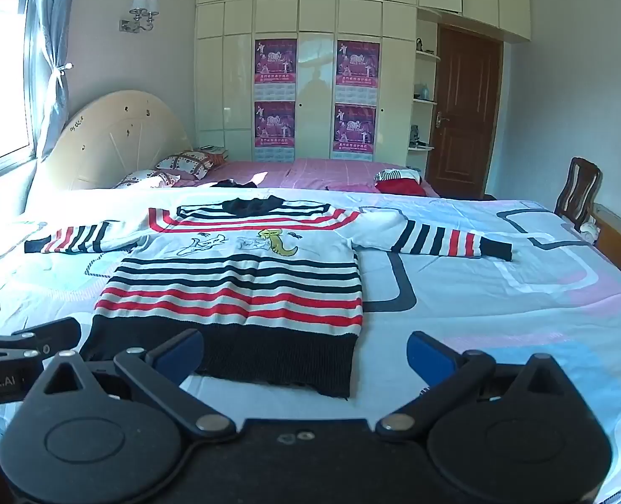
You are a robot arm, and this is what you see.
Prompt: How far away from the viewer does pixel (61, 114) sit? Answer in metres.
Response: 1.008 m

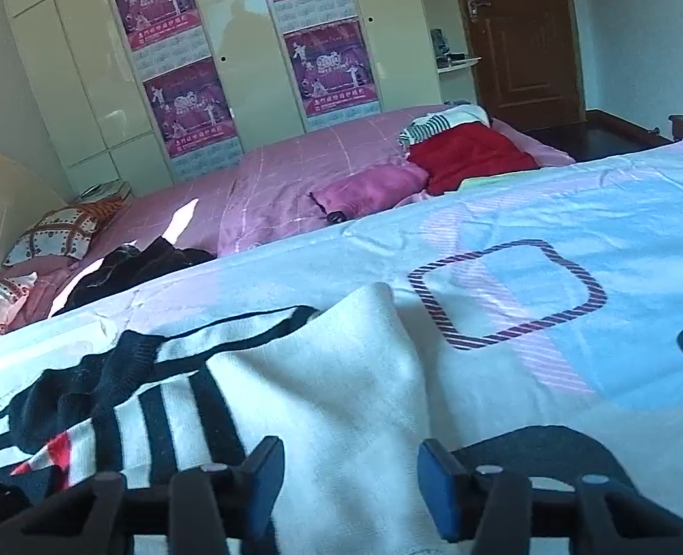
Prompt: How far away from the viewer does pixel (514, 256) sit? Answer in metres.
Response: 0.331 m

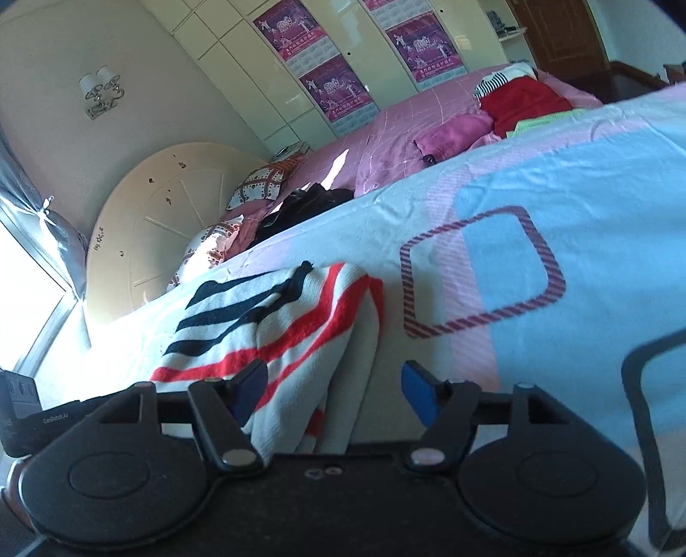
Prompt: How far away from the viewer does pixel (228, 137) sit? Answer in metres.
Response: 2.104 m

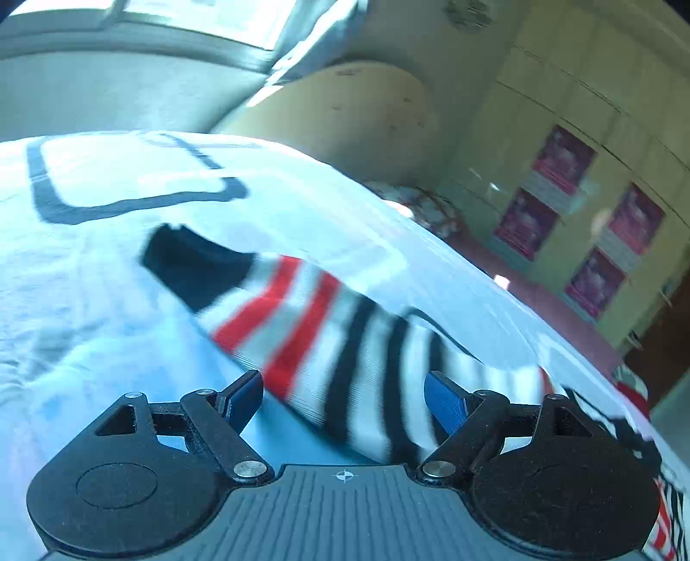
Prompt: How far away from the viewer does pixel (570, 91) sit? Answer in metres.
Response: 1.593 m

